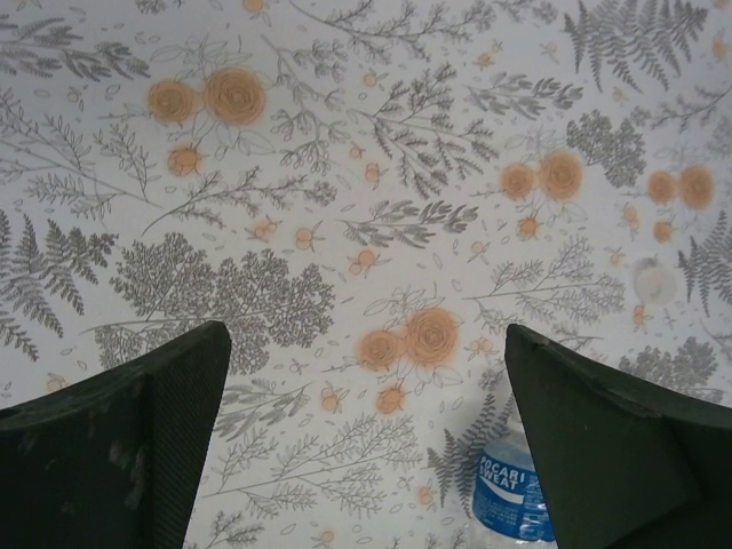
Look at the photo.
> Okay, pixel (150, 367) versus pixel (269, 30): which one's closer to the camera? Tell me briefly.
Measured from the camera, the closer of pixel (150, 367) and pixel (269, 30) is pixel (150, 367).
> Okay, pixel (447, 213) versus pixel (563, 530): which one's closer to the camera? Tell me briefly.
Measured from the camera, the closer of pixel (447, 213) and pixel (563, 530) is pixel (563, 530).
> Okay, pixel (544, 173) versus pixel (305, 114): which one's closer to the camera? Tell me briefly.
Measured from the camera, the closer of pixel (544, 173) and pixel (305, 114) is pixel (305, 114).
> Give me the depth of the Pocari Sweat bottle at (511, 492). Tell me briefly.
The distance between the lens and the Pocari Sweat bottle at (511, 492) is 30.2 centimetres.
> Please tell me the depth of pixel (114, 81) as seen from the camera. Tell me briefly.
Looking through the camera, pixel (114, 81) is about 28.3 centimetres away.
